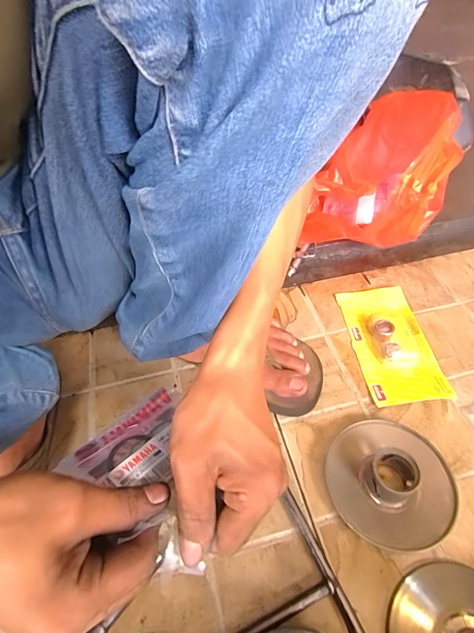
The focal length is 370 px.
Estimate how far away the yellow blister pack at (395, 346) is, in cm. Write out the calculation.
Edges: (372, 289), (416, 402)
Physical span ~ 15.4 cm
Apparent span = sqrt((416 - 372)**2 + (402 - 289)**2) = 121 px
Depth = focal length * physical span / apparent span = 370 * 15.4 / 121 = 47.1 cm
